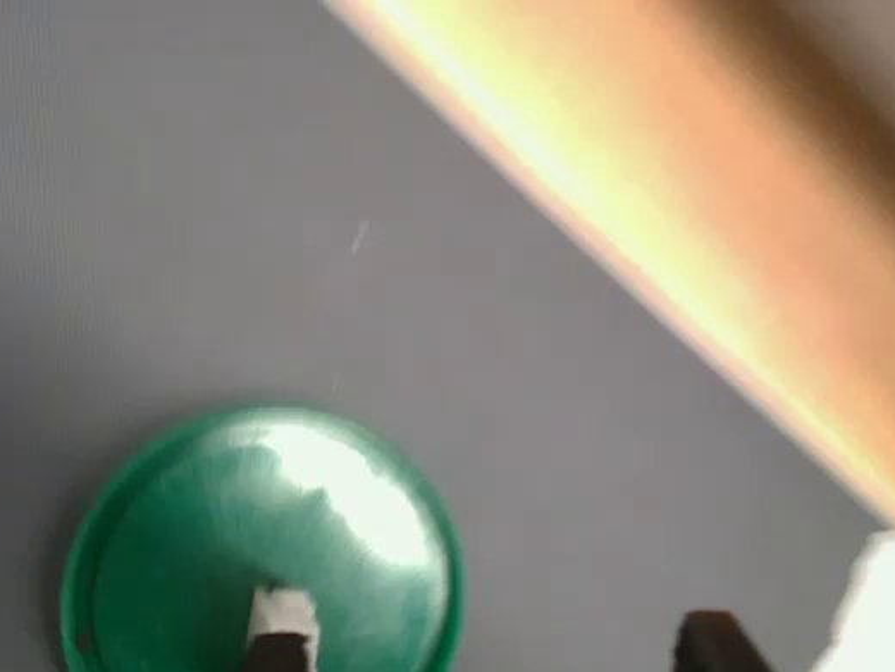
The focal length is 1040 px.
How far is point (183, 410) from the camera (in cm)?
23.6
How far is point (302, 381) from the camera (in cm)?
24.2
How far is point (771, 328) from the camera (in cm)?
26.6
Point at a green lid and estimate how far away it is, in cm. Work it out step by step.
Location: (252, 498)
Edges: (65, 578), (458, 606)
Size in the image = √((458 − 65)² + (606 − 578)²) = 394 px
Real size ≈ 9.0 cm
Depth = focal length × real size ÷ size in the image = 1040 × 9.0 ÷ 394 = 23.8 cm
